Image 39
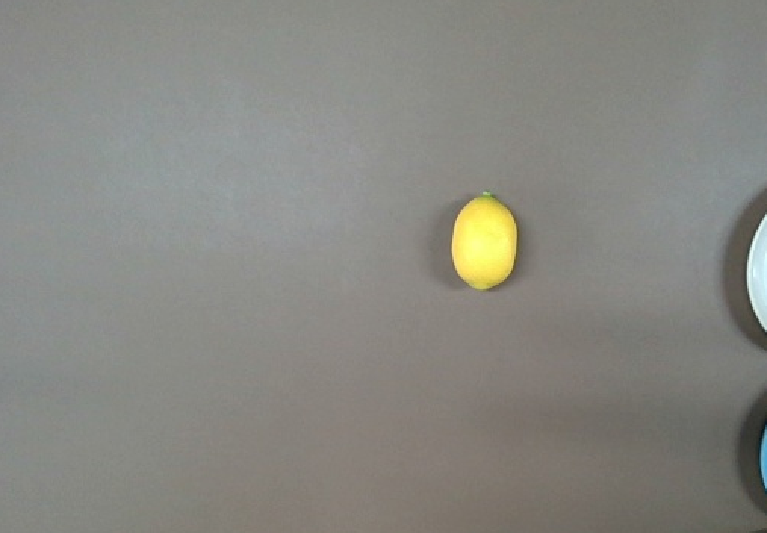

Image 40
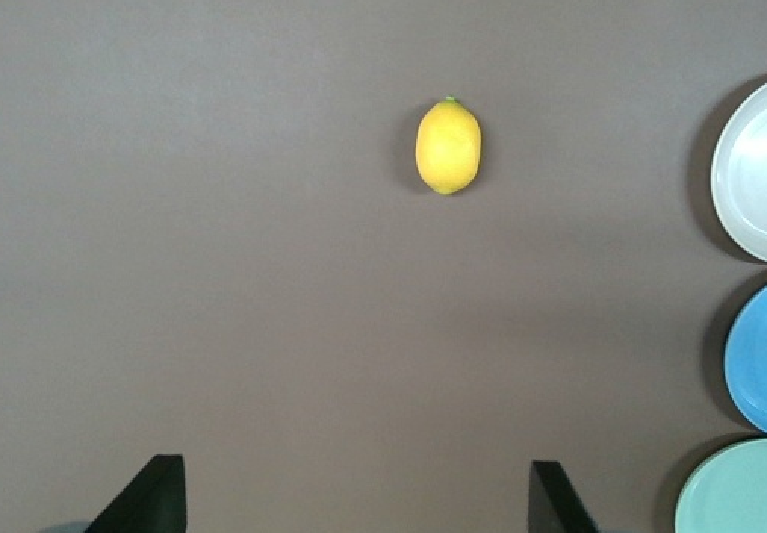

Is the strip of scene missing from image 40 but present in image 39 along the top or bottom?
top

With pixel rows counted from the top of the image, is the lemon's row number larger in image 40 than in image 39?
no

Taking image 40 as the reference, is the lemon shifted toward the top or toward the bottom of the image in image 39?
toward the bottom

